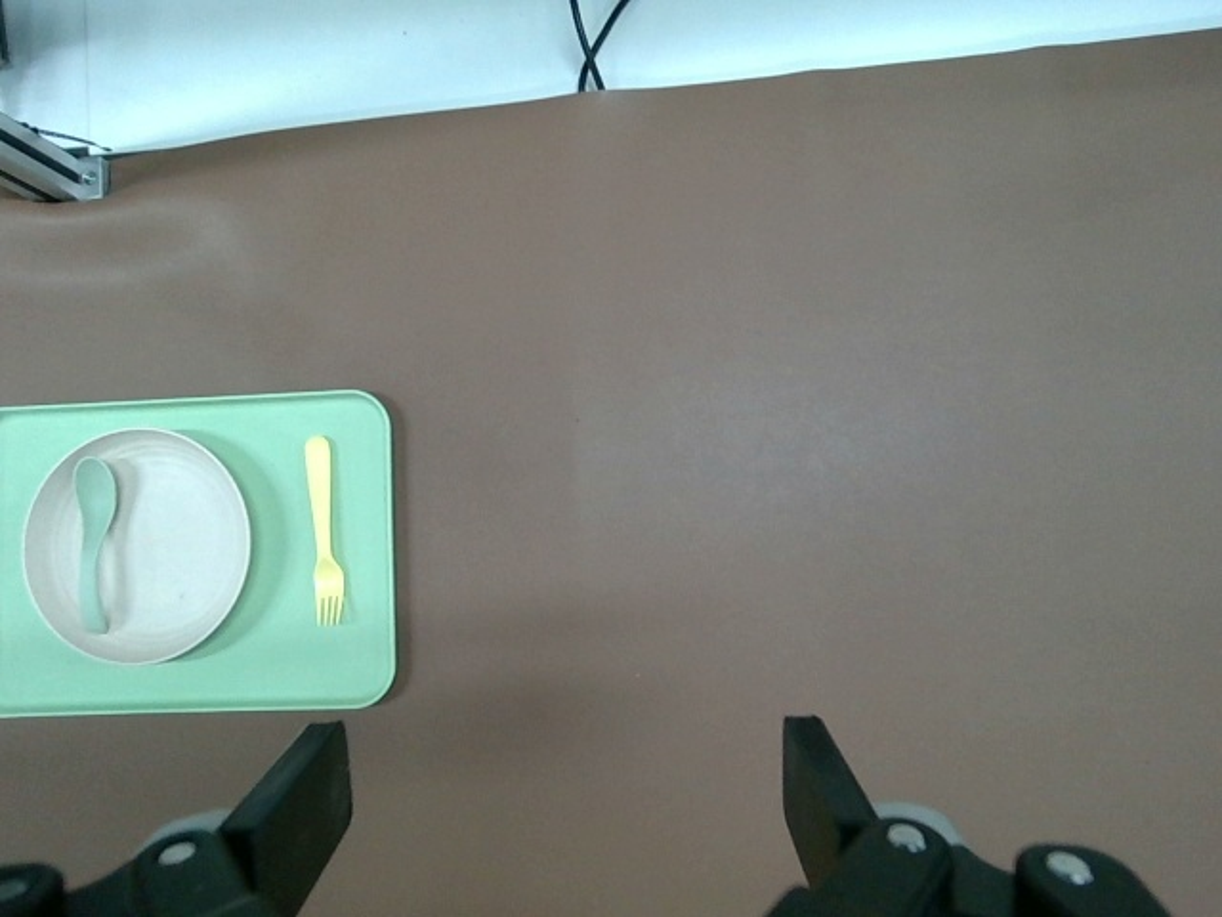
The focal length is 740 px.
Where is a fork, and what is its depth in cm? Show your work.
Pixel: (325, 532)
Edge pixels: (318, 436), (332, 624)
Apparent span = sqrt((332 - 318)^2 + (624 - 436)^2) = 189 px
True span ≈ 16.0 cm
Distance = focal length * true span / apparent span = 740 * 16.0 / 189 = 62.6 cm
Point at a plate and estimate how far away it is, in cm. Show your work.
Pixel: (172, 554)
Edge pixels: (136, 428), (136, 665)
Apparent span = 665 - 428 = 237 px
True span ≈ 20.0 cm
Distance = focal length * true span / apparent span = 740 * 20.0 / 237 = 62.4 cm
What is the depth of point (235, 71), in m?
0.664
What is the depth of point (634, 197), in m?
0.632
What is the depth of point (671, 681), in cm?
59.8
